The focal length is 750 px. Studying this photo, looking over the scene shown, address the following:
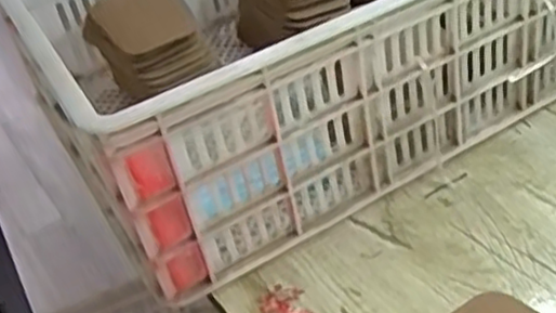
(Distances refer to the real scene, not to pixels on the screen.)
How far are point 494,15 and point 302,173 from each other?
0.22 meters

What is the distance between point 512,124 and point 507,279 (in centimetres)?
19.6

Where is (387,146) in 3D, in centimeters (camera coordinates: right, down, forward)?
(9.7, -0.9, 65.1)

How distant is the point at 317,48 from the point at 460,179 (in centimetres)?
21.3

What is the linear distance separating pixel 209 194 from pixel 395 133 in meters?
0.17

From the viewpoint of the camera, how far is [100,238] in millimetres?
1669

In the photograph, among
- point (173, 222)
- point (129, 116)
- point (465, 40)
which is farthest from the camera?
point (465, 40)

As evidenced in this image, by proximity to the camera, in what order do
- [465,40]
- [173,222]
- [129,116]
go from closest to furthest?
[129,116], [173,222], [465,40]

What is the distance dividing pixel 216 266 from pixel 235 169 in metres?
0.11

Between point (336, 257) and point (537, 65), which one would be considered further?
point (537, 65)

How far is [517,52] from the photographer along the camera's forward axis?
682mm

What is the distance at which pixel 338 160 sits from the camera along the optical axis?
626 millimetres

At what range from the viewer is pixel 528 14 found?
65.9 centimetres

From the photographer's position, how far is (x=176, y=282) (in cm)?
60.1

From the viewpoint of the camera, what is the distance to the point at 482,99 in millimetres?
690

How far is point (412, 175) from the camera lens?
2.238 feet

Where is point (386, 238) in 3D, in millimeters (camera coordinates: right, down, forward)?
(94, 70, 641)

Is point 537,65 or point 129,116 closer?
point 129,116

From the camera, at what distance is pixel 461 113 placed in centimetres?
68.3

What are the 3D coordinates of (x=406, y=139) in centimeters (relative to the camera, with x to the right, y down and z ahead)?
(11.6, -1.6, 66.7)

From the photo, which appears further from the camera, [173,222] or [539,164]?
[539,164]

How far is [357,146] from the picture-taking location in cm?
63.0

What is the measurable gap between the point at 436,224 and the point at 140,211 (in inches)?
9.90
